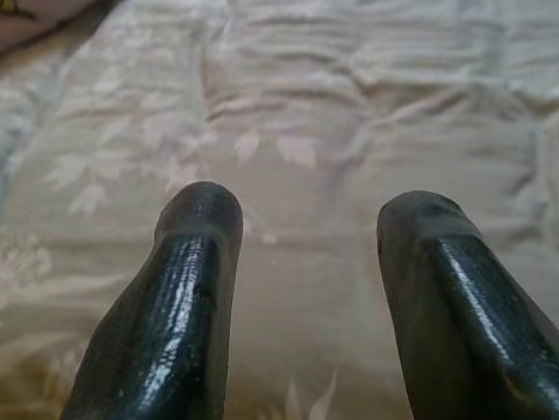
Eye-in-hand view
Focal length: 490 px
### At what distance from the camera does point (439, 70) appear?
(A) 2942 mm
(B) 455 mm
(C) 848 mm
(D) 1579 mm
(B) 455 mm

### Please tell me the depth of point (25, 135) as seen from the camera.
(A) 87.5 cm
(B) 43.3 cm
(B) 43.3 cm

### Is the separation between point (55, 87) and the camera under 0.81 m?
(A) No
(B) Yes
(B) Yes

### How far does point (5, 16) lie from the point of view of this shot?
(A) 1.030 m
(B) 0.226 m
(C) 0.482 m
(C) 0.482 m

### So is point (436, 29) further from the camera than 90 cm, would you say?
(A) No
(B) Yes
(A) No

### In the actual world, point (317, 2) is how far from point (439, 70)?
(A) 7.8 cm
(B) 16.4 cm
(B) 16.4 cm

